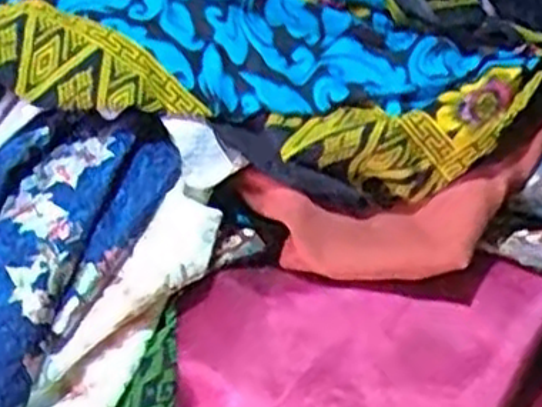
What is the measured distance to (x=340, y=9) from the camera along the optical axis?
0.760 meters

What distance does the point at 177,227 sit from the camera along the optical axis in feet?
1.966

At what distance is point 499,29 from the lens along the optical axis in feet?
2.537

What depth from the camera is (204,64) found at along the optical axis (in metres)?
0.653

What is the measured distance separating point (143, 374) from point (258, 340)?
0.078m

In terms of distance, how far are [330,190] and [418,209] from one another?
64mm

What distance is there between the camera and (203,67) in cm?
65.2

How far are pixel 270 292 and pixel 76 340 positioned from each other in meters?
0.139

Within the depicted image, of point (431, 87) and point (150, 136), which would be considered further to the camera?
point (431, 87)

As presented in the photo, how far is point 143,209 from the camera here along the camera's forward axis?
23.81 inches

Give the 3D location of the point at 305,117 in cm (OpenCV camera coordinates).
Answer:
(2.5, -6.2, 66.2)

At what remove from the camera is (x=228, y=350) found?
1.869 feet

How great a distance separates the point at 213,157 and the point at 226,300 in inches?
4.14

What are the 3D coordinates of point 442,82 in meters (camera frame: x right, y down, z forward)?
(0.129, -0.091, 0.693)

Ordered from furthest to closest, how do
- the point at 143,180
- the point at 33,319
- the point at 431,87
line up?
the point at 431,87 → the point at 143,180 → the point at 33,319

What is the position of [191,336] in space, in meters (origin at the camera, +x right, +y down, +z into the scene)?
(-0.051, 0.086, 0.577)

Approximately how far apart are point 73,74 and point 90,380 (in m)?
0.211

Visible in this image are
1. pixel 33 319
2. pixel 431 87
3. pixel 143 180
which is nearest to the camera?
pixel 33 319

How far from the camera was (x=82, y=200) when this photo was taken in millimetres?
596

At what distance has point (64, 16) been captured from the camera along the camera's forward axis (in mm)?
626

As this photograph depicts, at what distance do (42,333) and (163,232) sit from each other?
0.106 meters

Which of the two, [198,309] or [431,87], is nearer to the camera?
[198,309]

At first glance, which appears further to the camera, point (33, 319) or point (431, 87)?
point (431, 87)
